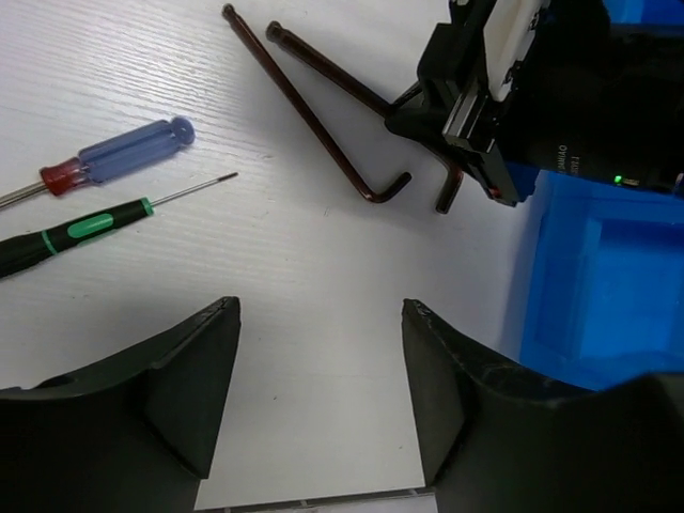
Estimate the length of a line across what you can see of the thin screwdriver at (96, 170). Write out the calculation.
Actual span ≈ 1.8 cm
Edges: (88, 148), (102, 183)
Span in pixels = sqrt((102 - 88)^2 + (183 - 148)^2) = 38 px
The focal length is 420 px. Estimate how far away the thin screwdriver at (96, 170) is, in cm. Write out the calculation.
Distance from the camera = focal length * actual span / span in pixels = 420 * 1.8 / 38 = 19.9 cm
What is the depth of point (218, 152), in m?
0.235
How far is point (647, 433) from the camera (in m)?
0.036
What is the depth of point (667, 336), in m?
0.431
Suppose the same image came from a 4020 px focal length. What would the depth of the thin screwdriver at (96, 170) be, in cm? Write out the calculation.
Distance from the camera = focal length * actual span / span in pixels = 4020 * 1.8 / 38 = 190.4 cm
